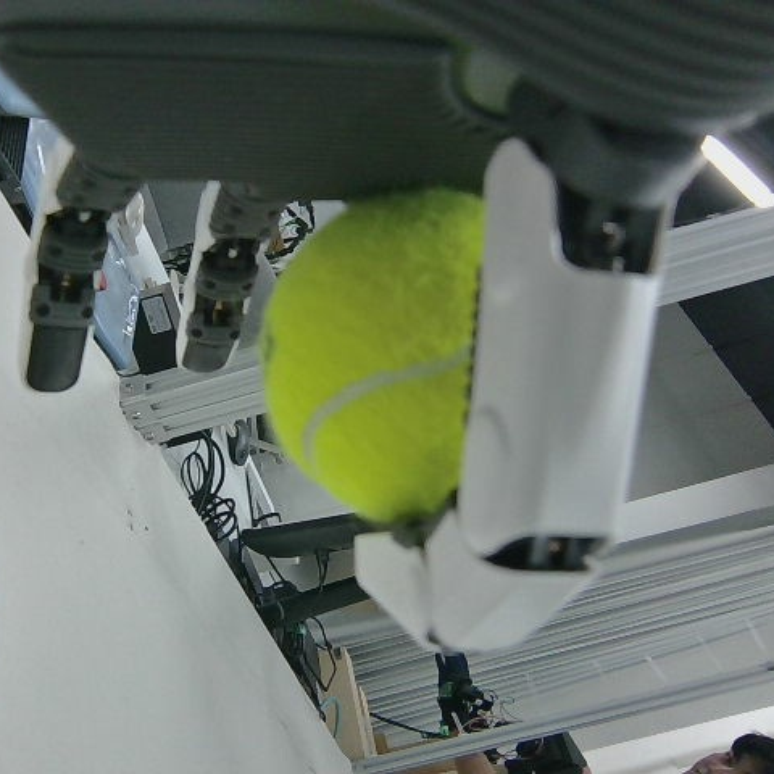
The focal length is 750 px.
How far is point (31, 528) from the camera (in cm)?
46.8
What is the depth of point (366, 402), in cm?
10.7
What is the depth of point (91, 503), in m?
0.575
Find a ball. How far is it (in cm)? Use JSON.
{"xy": [381, 363], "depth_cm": 10.5}
